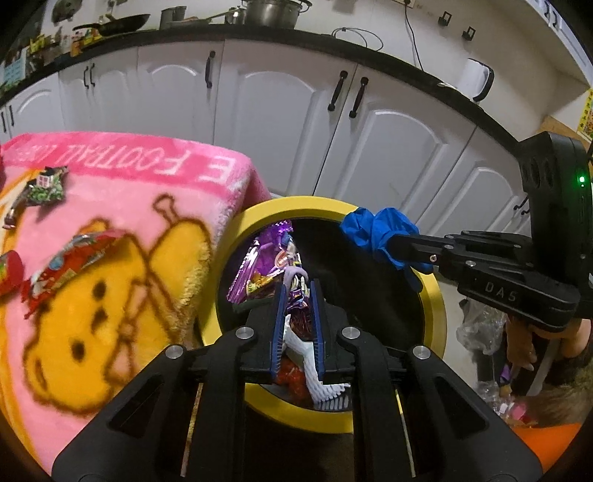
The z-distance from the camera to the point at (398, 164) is 25 inches.
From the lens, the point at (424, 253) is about 6 inches away.
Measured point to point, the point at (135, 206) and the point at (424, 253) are 9 inches apart.
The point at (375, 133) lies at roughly 23 inches from the camera.
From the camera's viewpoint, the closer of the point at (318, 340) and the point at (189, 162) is the point at (318, 340).
